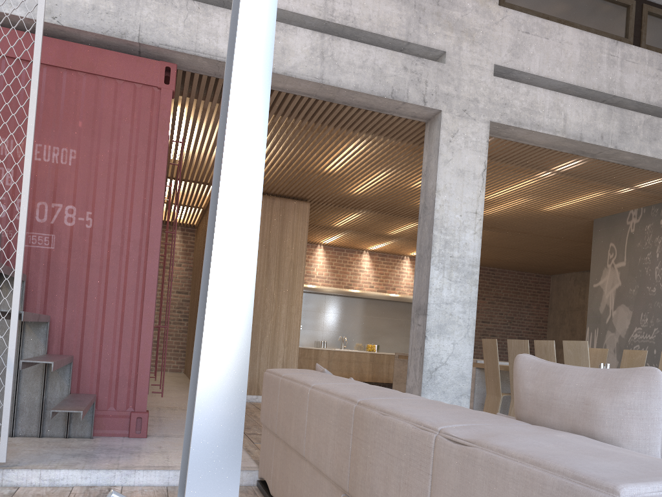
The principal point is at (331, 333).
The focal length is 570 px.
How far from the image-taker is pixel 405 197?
28.0 ft

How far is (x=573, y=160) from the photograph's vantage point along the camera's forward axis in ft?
21.1

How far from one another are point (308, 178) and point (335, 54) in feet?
9.71

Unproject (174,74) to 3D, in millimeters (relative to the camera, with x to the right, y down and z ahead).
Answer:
(-1292, -2149, 4692)

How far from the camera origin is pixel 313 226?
11188 millimetres

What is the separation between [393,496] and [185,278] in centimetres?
1119

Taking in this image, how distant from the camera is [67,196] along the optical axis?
4470 mm

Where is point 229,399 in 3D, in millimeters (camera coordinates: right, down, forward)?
(-170, 110, 953)

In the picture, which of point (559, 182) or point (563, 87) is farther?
point (559, 182)

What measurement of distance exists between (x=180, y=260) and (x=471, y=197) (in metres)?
8.21

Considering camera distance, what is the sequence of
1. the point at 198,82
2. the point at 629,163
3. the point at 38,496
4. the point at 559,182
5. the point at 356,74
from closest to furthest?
the point at 38,496, the point at 356,74, the point at 198,82, the point at 629,163, the point at 559,182

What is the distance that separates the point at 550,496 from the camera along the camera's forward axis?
3.54 ft

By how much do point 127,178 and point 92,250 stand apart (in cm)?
66

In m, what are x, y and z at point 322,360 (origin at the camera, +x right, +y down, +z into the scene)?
(-0.19, 0.56, 12.13)

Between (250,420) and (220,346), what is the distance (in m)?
5.95

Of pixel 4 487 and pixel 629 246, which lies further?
pixel 629 246

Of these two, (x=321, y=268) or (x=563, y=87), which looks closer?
(x=563, y=87)

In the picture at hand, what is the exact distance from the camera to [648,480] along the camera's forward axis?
3.24 ft

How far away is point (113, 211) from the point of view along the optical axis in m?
4.58

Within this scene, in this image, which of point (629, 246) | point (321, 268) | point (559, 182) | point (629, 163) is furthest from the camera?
point (321, 268)

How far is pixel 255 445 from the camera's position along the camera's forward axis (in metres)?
5.22

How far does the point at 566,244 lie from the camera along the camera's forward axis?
36.1ft

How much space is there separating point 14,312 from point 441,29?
4.46 metres
